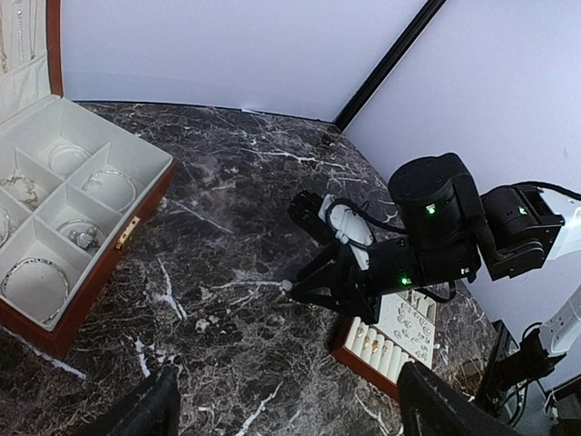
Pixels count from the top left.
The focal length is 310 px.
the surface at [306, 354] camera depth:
0.322 metres
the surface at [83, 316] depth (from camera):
0.217 metres
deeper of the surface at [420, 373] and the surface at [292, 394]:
the surface at [292, 394]
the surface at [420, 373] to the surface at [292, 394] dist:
0.242 metres
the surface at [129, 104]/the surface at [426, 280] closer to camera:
the surface at [426, 280]
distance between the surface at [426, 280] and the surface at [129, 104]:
0.486 metres
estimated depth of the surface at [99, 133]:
0.309 metres
